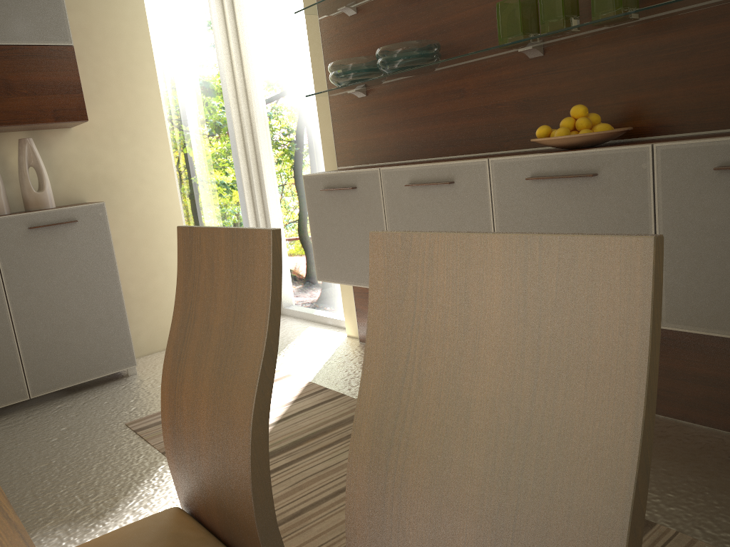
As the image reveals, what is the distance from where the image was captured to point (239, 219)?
15.0 ft

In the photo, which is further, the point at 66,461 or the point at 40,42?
the point at 40,42

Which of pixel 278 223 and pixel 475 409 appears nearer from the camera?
pixel 475 409

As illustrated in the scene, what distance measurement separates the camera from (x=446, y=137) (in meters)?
2.93

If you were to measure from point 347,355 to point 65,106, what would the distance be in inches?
79.6

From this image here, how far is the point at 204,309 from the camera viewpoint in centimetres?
114

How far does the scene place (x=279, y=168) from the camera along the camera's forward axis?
4.36 metres

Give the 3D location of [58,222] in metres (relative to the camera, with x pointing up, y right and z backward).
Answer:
(0.27, -1.63, -3.37)

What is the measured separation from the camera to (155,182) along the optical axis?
13.2ft

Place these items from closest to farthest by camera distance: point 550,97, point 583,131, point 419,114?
point 583,131 → point 550,97 → point 419,114

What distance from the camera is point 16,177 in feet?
11.6

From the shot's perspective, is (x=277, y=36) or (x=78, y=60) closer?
(x=78, y=60)

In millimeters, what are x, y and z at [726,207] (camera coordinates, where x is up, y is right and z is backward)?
(182, 997, -1745)

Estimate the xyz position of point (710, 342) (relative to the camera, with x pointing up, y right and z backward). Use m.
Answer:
(-0.24, 1.20, -2.20)

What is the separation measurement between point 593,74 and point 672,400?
1242 millimetres

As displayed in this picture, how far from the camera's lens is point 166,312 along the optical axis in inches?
163

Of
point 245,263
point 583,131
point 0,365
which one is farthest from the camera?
point 0,365

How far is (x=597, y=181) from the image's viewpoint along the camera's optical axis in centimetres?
202

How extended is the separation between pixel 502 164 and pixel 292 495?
1.38 metres

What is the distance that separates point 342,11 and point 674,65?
1.76 m

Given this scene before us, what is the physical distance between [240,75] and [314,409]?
2609 millimetres

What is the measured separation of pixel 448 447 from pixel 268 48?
3930 mm

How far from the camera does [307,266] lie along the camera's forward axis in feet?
14.3
